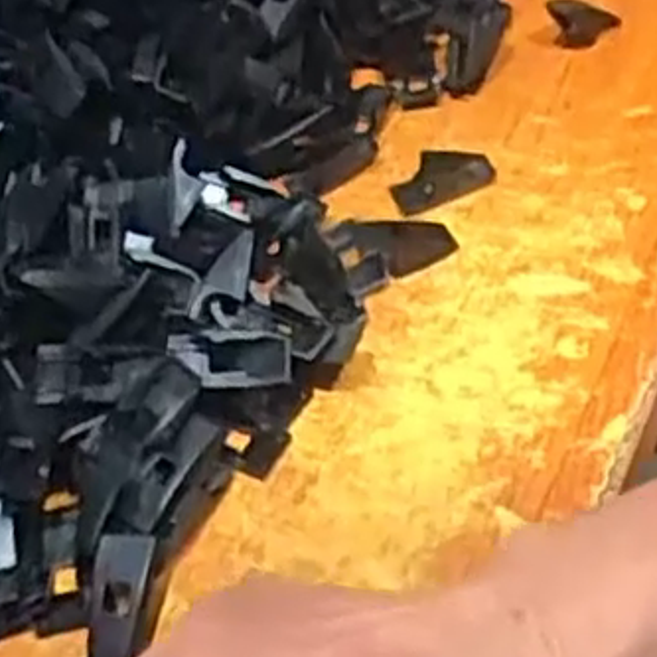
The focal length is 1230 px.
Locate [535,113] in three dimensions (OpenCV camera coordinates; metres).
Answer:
(0.087, -0.091, 0.508)

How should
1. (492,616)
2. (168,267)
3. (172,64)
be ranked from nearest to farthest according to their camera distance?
1. (492,616)
2. (168,267)
3. (172,64)

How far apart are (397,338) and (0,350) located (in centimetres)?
13.5

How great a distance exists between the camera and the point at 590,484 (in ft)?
1.27

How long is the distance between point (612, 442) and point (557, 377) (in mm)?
33

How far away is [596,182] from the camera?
0.48 metres

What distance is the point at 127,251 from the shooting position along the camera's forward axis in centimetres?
44.8

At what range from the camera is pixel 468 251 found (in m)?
0.46

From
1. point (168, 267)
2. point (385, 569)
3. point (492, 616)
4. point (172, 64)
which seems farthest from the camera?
point (172, 64)

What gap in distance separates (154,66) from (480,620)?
0.30m

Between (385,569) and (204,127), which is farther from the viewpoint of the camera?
(204,127)

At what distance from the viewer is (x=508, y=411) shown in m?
0.41

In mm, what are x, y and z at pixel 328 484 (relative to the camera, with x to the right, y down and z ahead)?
(1, 50, 408)

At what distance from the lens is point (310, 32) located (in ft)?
1.68

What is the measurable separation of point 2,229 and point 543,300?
193 mm

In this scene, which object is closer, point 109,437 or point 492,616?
point 492,616

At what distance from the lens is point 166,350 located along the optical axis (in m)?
0.42

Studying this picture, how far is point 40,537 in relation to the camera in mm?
403

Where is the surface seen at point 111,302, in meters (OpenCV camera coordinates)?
(-0.072, -0.009, 0.421)

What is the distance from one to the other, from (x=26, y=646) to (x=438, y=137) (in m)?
0.25

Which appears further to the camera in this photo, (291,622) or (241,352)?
(241,352)

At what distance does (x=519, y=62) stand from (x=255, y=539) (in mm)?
257

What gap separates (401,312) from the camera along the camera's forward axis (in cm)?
45.0
